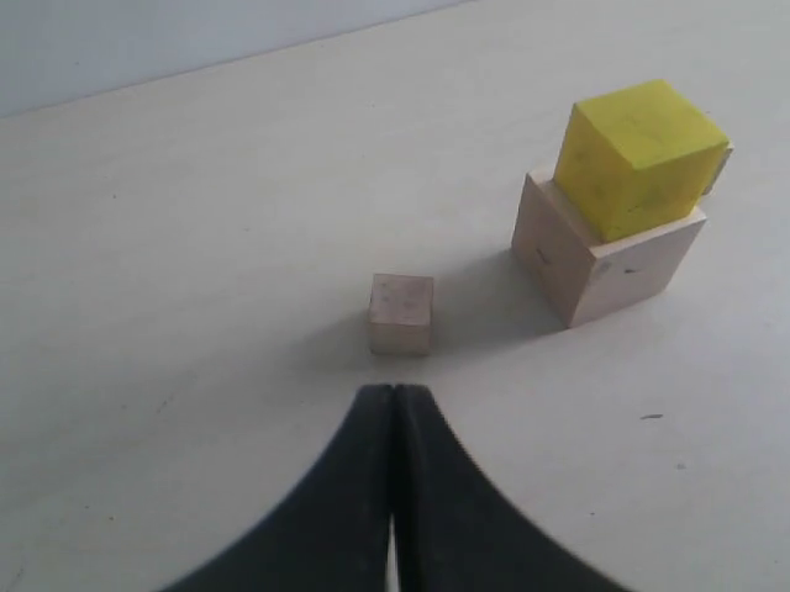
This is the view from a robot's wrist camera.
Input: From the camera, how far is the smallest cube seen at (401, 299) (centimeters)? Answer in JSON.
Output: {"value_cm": 39.0}
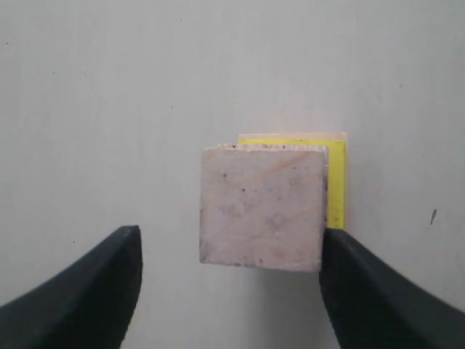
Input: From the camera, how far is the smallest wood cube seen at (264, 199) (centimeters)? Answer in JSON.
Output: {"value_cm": 11.6}
